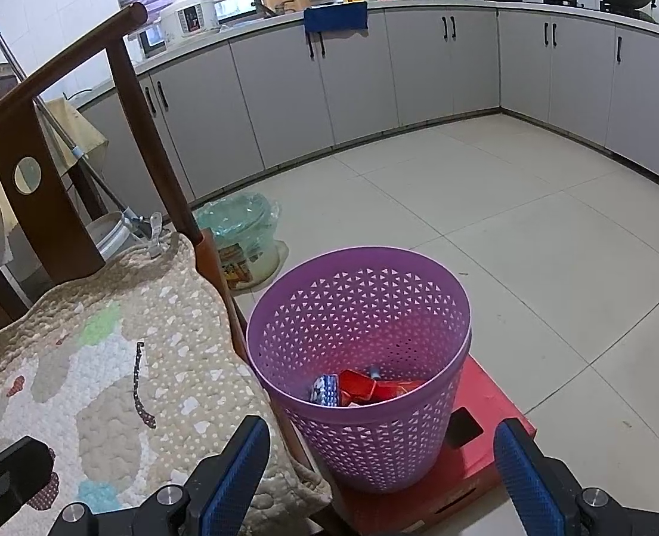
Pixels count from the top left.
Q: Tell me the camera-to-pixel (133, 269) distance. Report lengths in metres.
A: Roughly 0.49 meters from the viewpoint.
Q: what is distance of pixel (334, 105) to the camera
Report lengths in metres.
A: Roughly 1.69 meters.
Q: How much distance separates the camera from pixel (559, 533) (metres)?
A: Estimated at 0.05 meters.
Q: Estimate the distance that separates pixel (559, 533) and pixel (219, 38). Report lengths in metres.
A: I'd say 1.73 meters.
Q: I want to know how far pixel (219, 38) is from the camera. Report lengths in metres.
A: I'd say 1.31 meters.
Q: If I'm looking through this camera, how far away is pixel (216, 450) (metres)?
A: Approximately 0.23 meters.
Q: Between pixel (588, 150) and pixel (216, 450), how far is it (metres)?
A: About 2.03 meters apart.
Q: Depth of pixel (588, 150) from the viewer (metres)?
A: I'd estimate 1.49 meters.
